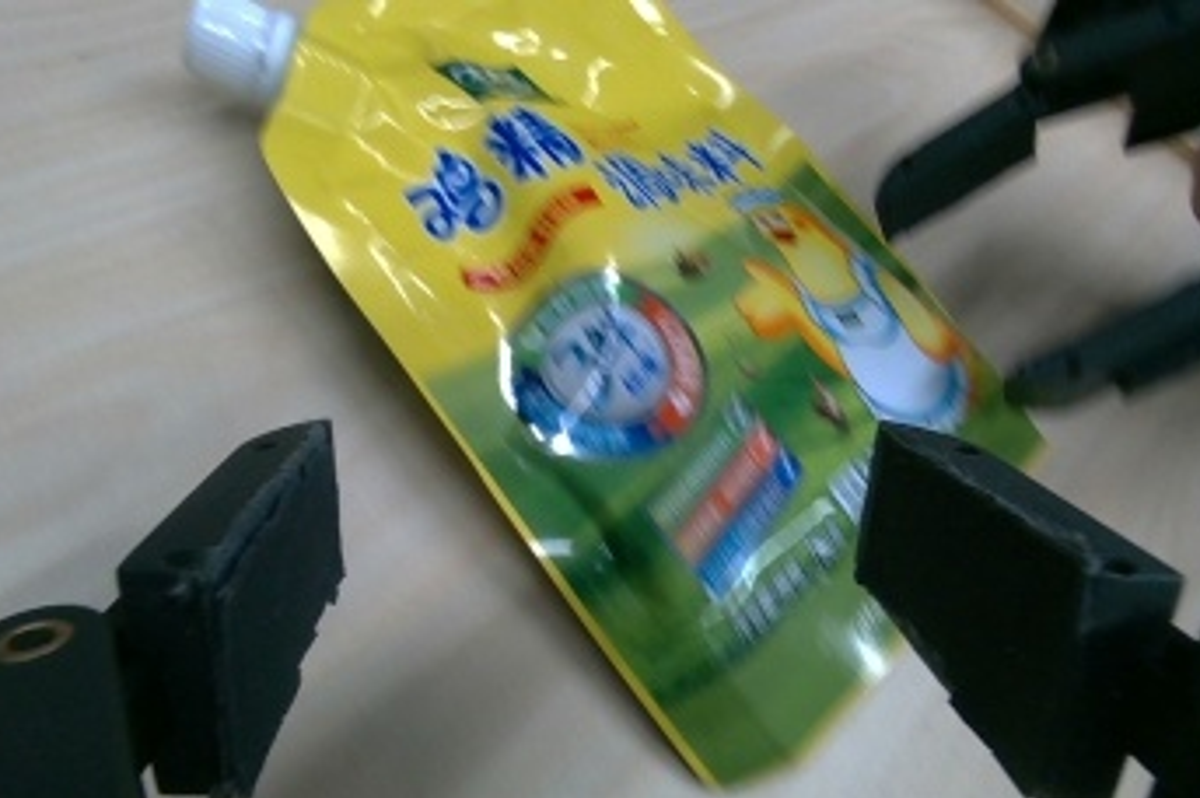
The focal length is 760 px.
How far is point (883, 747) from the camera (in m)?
0.154
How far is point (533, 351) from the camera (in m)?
0.154
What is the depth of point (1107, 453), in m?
0.217
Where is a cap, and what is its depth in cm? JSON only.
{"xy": [239, 40], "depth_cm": 16.7}
